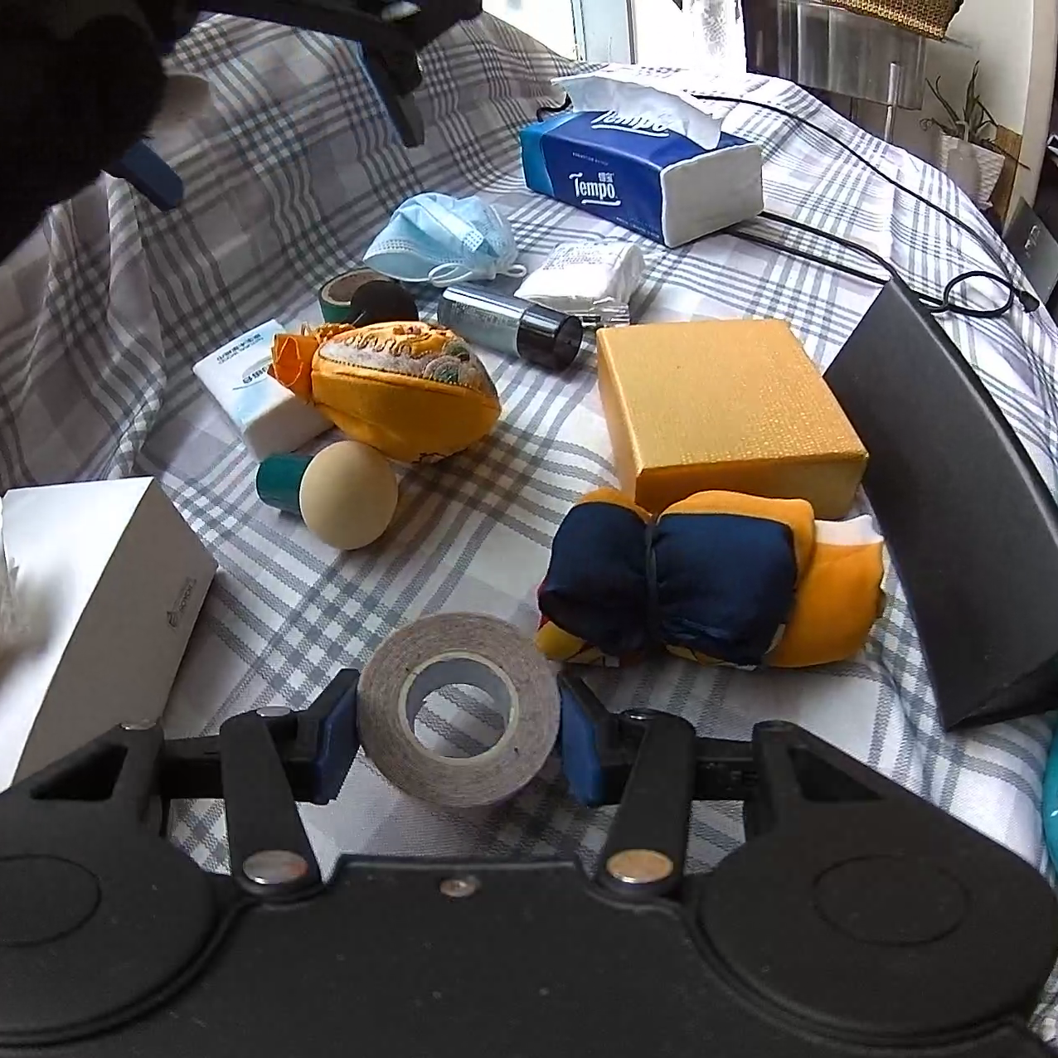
Checking: how far is the black curved case from my camera right now, in cm? Use a full sentence. Answer: The z-distance from the camera to the black curved case is 14.6 cm.
Determine the distance from the orange embroidered pouch seen at (400, 385) to the black curved case seen at (969, 530). Report lengths in cm. Use a full sentence. Answer: The vector from the orange embroidered pouch to the black curved case has a length of 19.1 cm.
From this photo, how wide is the dark cylinder, in cm? Use a full sentence. Answer: The width across the dark cylinder works out to 2.7 cm.
